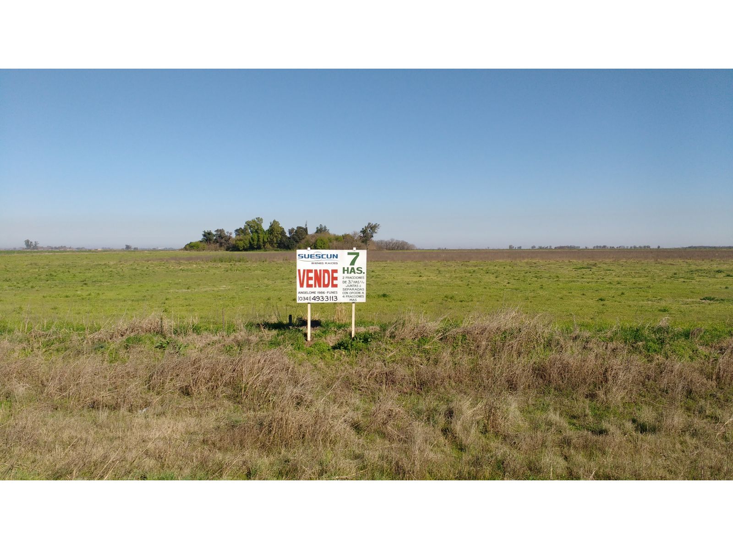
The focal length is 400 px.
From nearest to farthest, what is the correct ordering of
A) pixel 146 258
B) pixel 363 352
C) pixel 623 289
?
pixel 363 352 → pixel 623 289 → pixel 146 258

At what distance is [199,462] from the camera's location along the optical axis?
5.04 metres

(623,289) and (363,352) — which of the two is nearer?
(363,352)

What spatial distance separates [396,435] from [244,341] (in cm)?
527

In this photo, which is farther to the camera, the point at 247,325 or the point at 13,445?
the point at 247,325

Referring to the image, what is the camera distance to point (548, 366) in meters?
8.60

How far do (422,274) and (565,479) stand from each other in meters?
34.3

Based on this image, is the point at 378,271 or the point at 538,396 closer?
the point at 538,396

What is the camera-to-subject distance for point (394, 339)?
9.91 meters

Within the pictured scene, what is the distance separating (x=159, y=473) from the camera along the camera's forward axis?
479 centimetres

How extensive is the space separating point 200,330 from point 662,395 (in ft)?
36.2

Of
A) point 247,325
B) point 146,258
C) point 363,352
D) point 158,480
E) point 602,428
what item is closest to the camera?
point 158,480

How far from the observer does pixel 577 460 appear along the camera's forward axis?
527 centimetres

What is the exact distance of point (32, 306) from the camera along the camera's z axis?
18500 mm

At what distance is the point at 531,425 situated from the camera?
21.6 ft

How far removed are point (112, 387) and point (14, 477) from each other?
2.97 m

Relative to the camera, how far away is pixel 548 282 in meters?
30.0

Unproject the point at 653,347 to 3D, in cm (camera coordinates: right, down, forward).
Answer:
(685, 174, 960)

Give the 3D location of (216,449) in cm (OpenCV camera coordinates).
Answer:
(-205, 239, 548)

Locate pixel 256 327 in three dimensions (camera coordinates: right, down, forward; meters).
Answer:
(-3.13, 1.50, 11.41)

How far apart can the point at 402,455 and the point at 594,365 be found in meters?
5.38

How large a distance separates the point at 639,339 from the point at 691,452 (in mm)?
5064

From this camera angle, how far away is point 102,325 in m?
11.6
